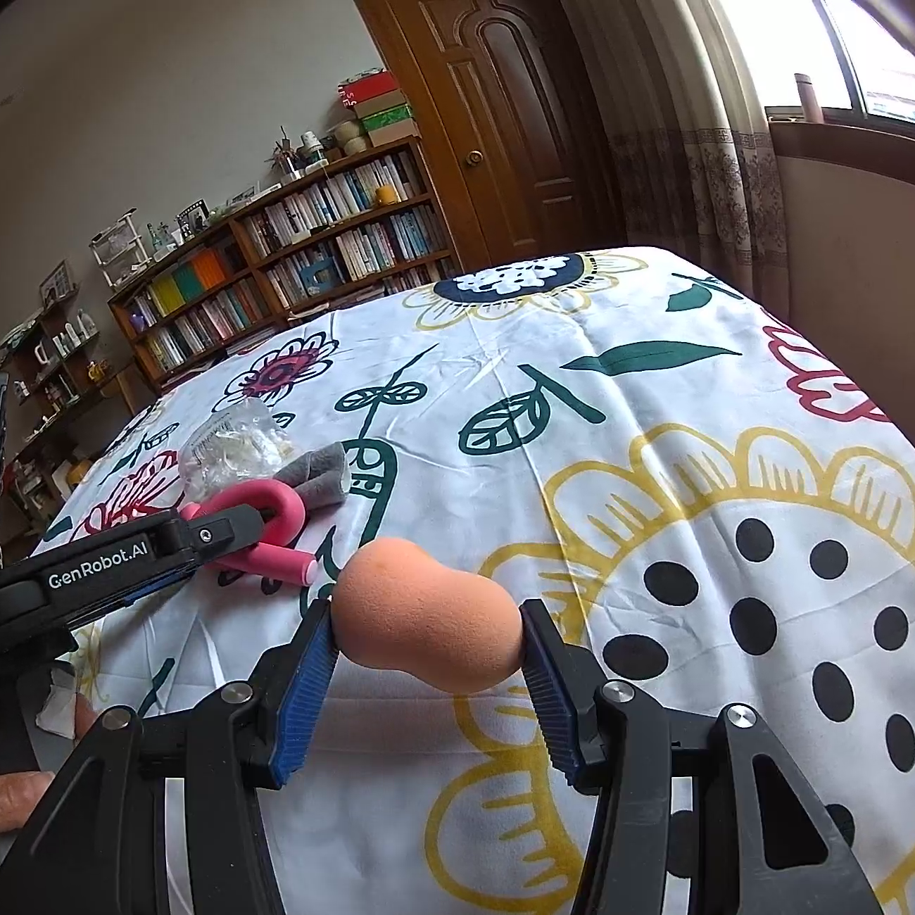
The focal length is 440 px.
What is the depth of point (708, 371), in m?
0.201
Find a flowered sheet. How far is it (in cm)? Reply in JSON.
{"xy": [602, 433], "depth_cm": 19.4}
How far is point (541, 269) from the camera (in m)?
0.386
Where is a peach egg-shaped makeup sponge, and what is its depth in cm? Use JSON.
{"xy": [429, 621], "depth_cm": 10.3}
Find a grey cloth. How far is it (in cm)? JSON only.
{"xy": [316, 474], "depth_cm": 21.8}
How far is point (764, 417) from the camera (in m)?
0.163
